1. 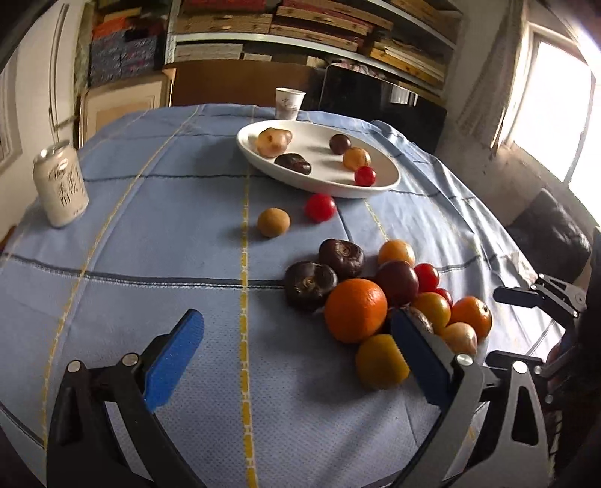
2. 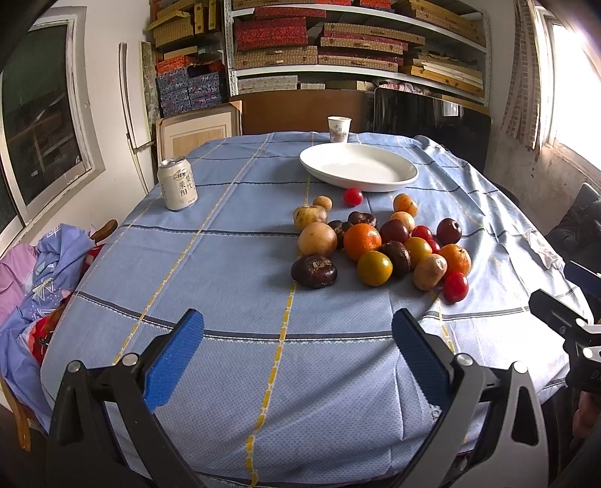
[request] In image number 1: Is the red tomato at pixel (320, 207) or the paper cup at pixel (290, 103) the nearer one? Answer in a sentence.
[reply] Looking at the red tomato at pixel (320, 207) and the paper cup at pixel (290, 103), what sits nearer the lens is the red tomato.
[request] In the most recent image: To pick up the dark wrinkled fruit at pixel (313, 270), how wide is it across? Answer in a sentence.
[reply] From the image, the width of the dark wrinkled fruit at pixel (313, 270) is estimated at 48 mm.
